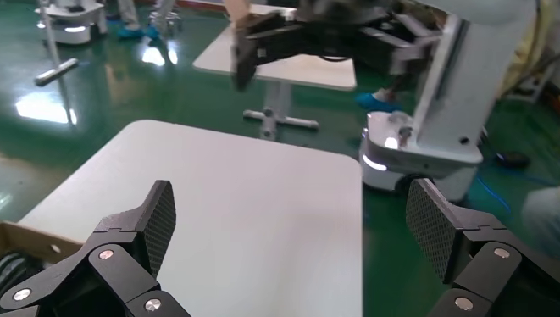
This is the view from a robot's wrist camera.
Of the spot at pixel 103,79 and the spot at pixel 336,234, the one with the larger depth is the spot at pixel 103,79.
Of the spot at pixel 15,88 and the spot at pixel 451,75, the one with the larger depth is the spot at pixel 15,88.
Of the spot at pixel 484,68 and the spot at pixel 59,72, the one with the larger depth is the spot at pixel 59,72.
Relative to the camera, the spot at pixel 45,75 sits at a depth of 9.5 ft.
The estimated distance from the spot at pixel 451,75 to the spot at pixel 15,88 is 9.9 ft.
